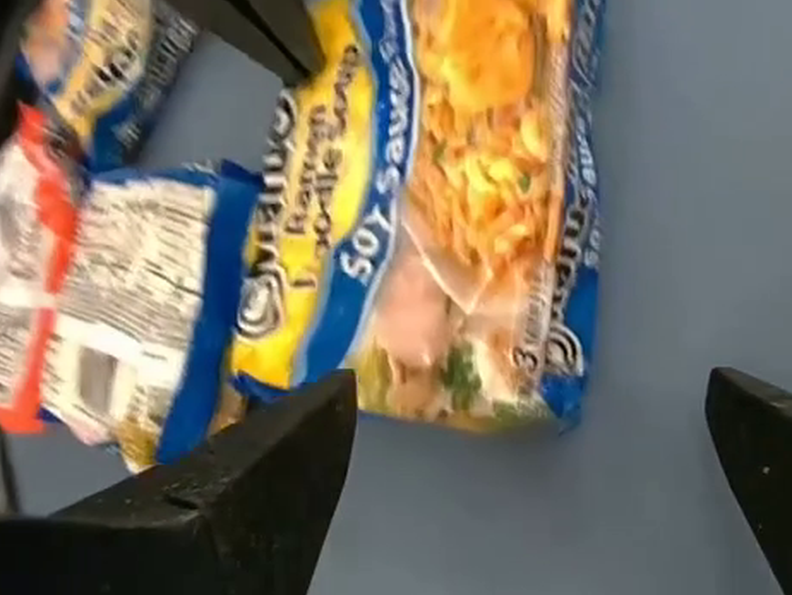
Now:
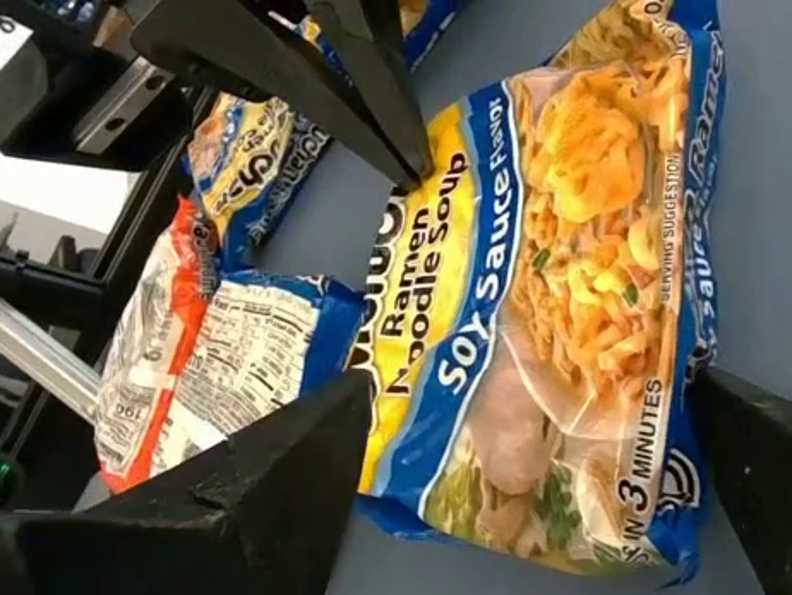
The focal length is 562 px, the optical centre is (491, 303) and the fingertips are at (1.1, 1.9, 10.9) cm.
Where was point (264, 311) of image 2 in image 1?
[150, 206]
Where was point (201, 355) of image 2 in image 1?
[82, 264]
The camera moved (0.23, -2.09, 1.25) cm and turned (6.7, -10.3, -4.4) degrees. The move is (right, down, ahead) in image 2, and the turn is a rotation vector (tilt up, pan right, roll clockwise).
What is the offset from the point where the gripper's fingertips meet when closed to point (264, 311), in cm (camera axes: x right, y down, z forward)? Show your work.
Match in image 1: (150, 206)
Lens distortion: small
With the camera's turn undone = (150, 206) rotated by (-6.7, 10.3, 4.4) degrees = (285, 258)
Disparity in y = 258 - 311 = -53 px
Pixels from centre = 258 - 303 = -45 px
Depth = (focal length × move down - pixels from centre × move ahead) / disparity = (562 × (-2.09) - (-45) × 1.25) / (-53) = (-1174.58 - (-56.25)) / (-53) = -1118.33 / (-53) = 21.1 cm
Right of the camera = (x - centre x) × depth / focal length = (264 - 491) × 21.1 / 562 = -8.5 cm
Down from the camera = (y - centre y) × depth / focal length = (311 - 303) × 21.1 / 562 = 0.3 cm
From the fingertips = (right, down, depth) - fingertips = (-8.5, 0.3, 21.1) - (1.1, 1.9, 10.9) = (-9.6, -1.6, 10.2) cm
Would closing now pinch that exact spot? no
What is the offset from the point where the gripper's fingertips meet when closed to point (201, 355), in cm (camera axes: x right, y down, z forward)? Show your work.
Match in image 1: (82, 264)
Lens distortion: small
With the camera's turn undone = (82, 264) rotated by (-6.7, 10.3, 4.4) degrees = (222, 306)
Disparity in y = 306 - 355 = -49 px
Pixels from centre = 306 - 303 = 3 px
Depth = (focal length × move down - pixels from centre × move ahead) / disparity = (562 × (-2.09) - 3 × 1.25) / (-49) = (-1174.58 - 3.75) / (-49) = -1178.33 / (-49) = 24.0 cm
Right of the camera = (x - centre x) × depth / focal length = (201 - 491) × 24.0 / 562 = -12.4 cm
Down from the camera = (y - centre y) × depth / focal length = (355 - 303) × 24.0 / 562 = 2.2 cm
From the fingertips = (right, down, depth) - fingertips = (-12.4, 2.2, 24.0) - (1.1, 1.9, 10.9) = (-13.5, 0.3, 13.1) cm
Would closing now pinch that exact spot? no
